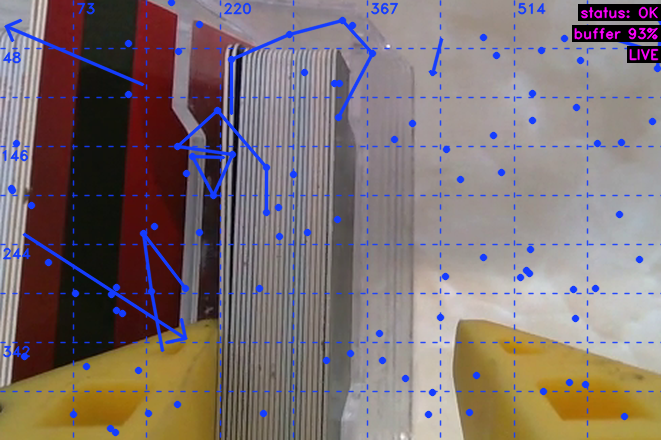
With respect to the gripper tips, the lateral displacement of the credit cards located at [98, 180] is 4.0 cm left.
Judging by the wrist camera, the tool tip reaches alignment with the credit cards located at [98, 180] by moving up.
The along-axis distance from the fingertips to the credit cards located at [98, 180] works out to 0.7 cm.
